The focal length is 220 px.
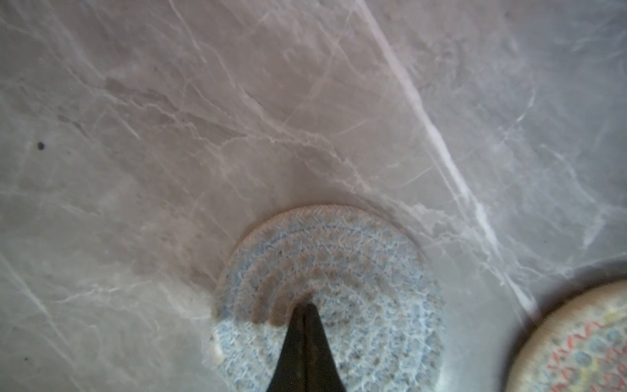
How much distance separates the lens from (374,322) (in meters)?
0.094

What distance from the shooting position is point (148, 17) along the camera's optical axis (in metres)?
0.092

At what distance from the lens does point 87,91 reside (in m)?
0.097

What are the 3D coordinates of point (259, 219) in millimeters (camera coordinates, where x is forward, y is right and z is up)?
(99, -21, -11)

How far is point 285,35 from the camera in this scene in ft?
0.300

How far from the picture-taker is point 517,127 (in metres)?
0.092

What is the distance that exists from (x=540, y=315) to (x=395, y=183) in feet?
0.284

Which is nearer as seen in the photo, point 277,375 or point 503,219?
point 277,375

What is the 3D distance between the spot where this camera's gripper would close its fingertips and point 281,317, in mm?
11

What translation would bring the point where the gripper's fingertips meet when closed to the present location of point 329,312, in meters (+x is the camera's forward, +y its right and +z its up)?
(0.001, 0.011, 0.002)

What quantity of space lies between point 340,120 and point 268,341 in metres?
0.097

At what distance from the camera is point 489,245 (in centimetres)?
9.6

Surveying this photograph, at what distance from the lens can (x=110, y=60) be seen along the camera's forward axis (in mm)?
95

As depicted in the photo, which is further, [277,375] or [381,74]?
[381,74]

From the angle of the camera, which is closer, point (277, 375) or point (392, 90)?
point (277, 375)

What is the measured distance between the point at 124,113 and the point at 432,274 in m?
0.152

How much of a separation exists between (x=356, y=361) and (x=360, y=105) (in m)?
0.104

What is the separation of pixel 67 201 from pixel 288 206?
10.3cm

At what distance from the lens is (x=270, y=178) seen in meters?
0.097

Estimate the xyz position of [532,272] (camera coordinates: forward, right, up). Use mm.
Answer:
(97, 100, -33)

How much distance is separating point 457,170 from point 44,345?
214mm

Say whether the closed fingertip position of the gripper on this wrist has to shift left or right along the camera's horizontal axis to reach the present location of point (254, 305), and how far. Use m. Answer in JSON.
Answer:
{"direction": "left", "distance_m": 0.022}

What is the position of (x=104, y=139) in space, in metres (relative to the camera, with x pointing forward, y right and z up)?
(0.098, -0.090, 0.022)

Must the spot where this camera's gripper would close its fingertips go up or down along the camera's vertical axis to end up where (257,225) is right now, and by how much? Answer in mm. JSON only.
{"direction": "up", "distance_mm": 37}

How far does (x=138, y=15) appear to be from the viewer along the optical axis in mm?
93
